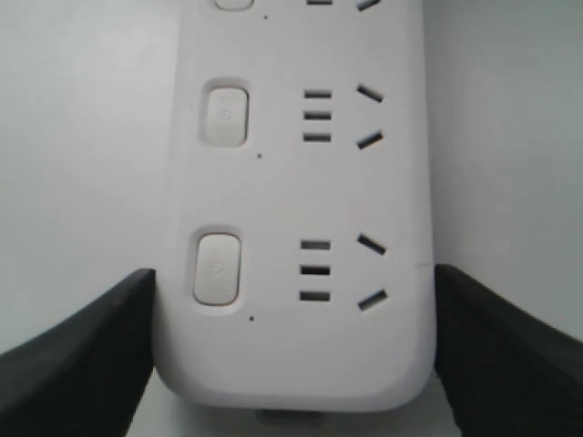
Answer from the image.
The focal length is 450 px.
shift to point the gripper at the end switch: Left 0.7 in, then up 0.8 in.
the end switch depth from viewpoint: 4.0 in.
